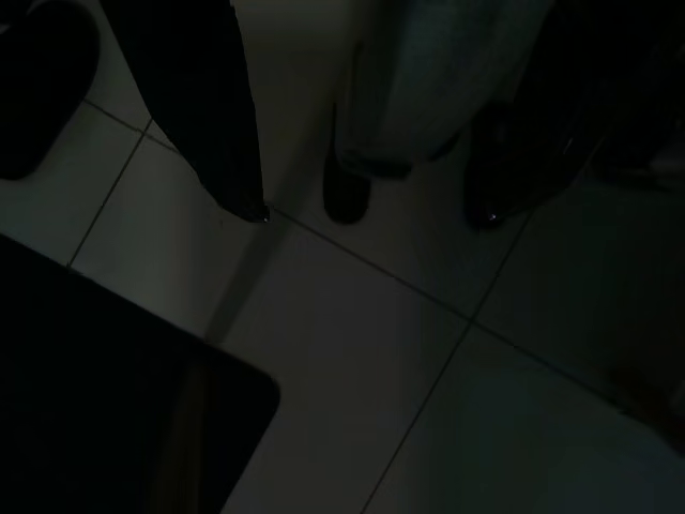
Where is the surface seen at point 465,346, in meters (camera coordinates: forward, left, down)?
(0.665, -0.191, 0.127)

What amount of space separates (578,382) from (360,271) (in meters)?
0.399

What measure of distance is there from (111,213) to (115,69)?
218 millimetres

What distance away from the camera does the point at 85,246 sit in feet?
2.075

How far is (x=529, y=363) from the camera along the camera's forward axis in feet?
2.206

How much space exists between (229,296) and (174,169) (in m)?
0.208

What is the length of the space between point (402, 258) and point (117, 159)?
459mm

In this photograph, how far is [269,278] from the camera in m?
0.646

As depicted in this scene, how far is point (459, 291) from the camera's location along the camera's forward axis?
2.162ft

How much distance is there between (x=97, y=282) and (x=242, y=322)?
0.740ft

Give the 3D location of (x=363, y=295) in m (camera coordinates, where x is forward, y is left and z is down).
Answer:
(0.653, -0.030, 0.045)

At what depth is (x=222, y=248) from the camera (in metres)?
0.642

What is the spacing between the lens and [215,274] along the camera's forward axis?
0.644 m

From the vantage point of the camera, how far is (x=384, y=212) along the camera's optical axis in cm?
64.8

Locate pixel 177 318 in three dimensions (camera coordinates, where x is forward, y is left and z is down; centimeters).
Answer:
(64.3, 25.4, 8.1)

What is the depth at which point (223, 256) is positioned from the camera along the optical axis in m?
0.643

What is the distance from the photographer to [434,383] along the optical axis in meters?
0.669

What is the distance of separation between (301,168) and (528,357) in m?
0.464
